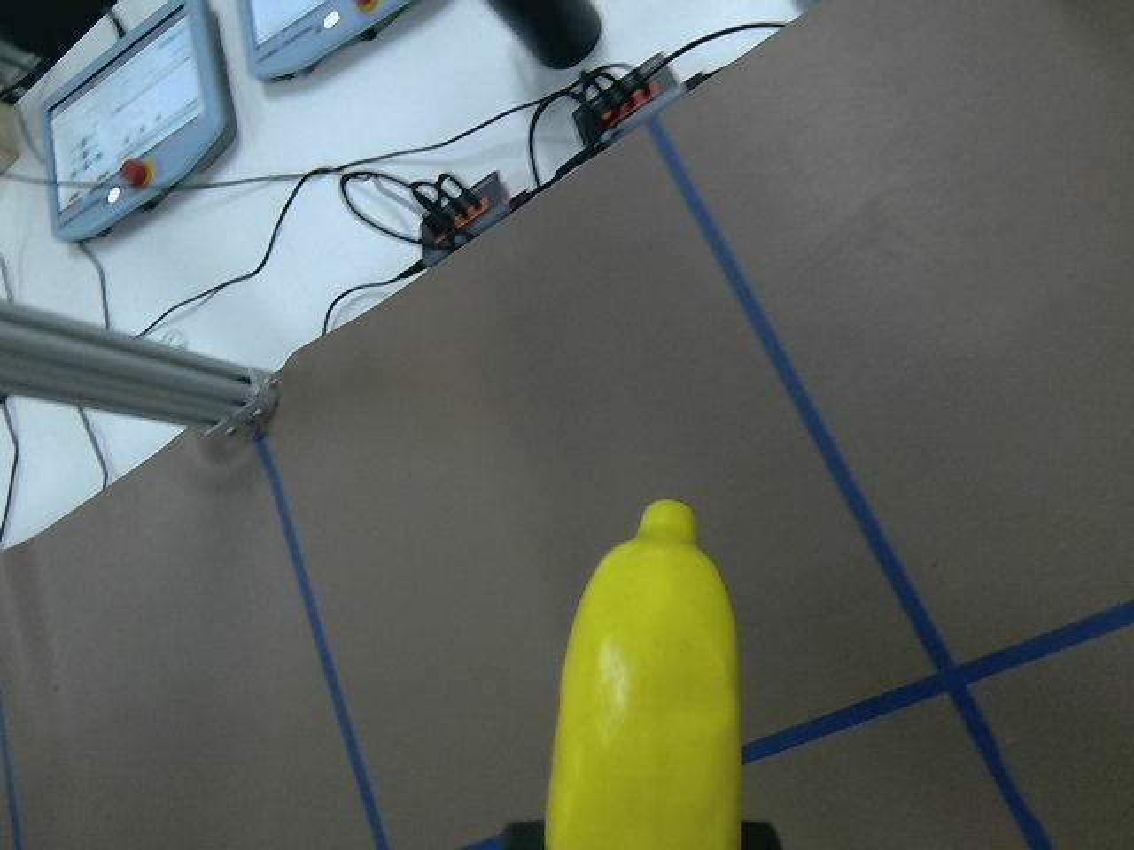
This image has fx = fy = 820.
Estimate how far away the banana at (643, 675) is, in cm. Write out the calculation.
Real size ≈ 2.8 cm
Opposite edges: (562, 675), (736, 675)
Size in the image = 736 − 562 = 174 px
Distance = focal length × real size ÷ size in the image = 820 × 2.8 ÷ 174 = 13.2 cm
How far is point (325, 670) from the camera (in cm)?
61.4
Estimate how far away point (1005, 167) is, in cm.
46.1
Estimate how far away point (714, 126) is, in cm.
54.3
